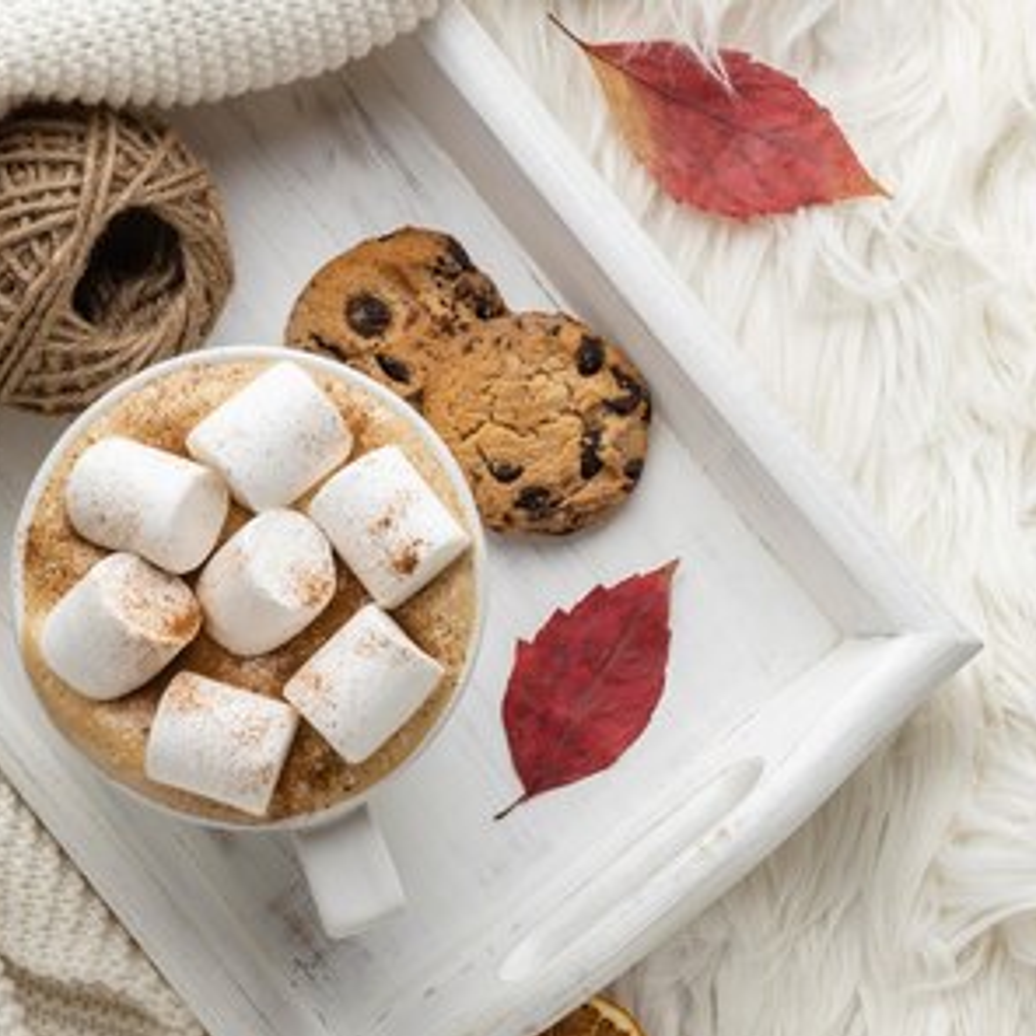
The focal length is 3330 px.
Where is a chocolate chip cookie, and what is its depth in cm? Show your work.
Pixel: (540, 421)
Opposite edges: (463, 330), (614, 505)
Span in the image = √((614 − 463)² + (505 − 330)²) = 231 px
Physical span ≈ 5.5 cm
Depth = focal length × physical span ÷ span in the image = 3330 × 5.5 ÷ 231 = 79.3 cm
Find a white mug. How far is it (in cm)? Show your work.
Pixel: (341, 824)
Opposite edges: (215, 348), (362, 929)
Span in the image = √((362 − 215)² + (929 − 348)²) = 599 px
Physical span ≈ 13.3 cm
Depth = focal length × physical span ÷ span in the image = 3330 × 13.3 ÷ 599 = 73.9 cm
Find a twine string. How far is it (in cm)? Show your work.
Pixel: (82, 257)
Opposite edges: (1, 400), (155, 124)
Span in the image = √((155 − 1)² + (400 − 124)²) = 316 px
Physical span ≈ 7.2 cm
Depth = focal length × physical span ÷ span in the image = 3330 × 7.2 ÷ 316 = 75.9 cm
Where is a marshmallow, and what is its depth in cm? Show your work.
Pixel: (117, 628)
Opposite edges: (47, 666), (187, 586)
Span in the image = √((187 − 47)² + (666 − 586)²) = 161 px
Physical span ≈ 3.4 cm
Depth = focal length × physical span ÷ span in the image = 3330 × 3.4 ÷ 161 = 70.3 cm
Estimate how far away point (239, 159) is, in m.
0.81
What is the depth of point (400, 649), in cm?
71.2
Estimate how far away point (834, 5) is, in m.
0.82
